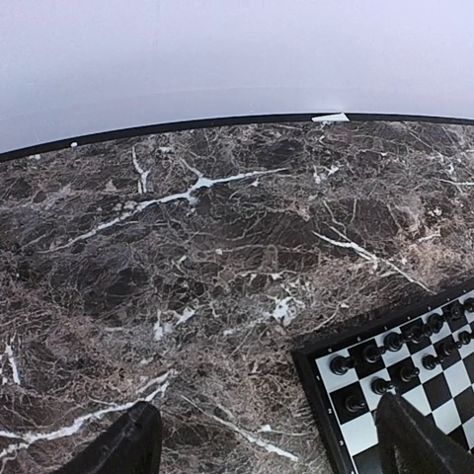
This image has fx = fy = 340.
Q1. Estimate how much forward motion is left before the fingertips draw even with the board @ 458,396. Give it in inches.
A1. The board @ 458,396: 5.2 in.

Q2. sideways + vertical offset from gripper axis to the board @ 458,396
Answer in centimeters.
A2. Move the gripper 20.1 cm to the right and 17.9 cm down.

